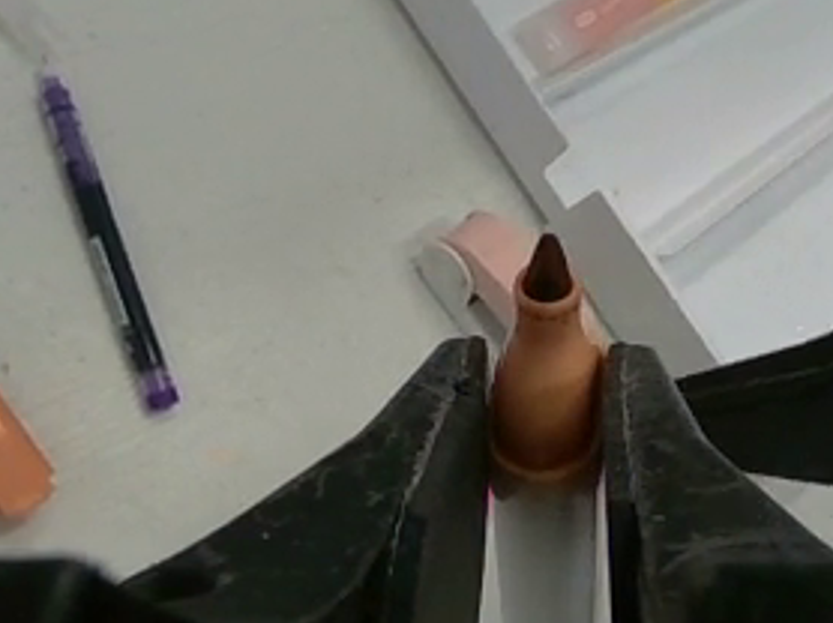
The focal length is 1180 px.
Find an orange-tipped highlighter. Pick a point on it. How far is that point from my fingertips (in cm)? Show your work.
Where the fingertips would meet: at (549, 371), depth ≈ 14.9 cm
Orange-tipped highlighter: at (543, 405), depth ≈ 13.2 cm
Ahead = object depth − fingertip depth = 13.2 − 14.9 = -1.7 cm
Right of the fingertips ≈ 0.0 cm
Down from the fingertips ≈ 0.2 cm
Distance = √(ahead² + right² + down²) = √((-1.7)² + 0.0² + 0.2²) = 1.7 cm
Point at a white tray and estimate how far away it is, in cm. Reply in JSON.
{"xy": [789, 154], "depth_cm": 56.7}
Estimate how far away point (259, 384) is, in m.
0.39
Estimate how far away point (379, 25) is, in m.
0.47
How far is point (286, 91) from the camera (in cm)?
43.6
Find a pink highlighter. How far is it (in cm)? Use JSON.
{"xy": [597, 16], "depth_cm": 51.6}
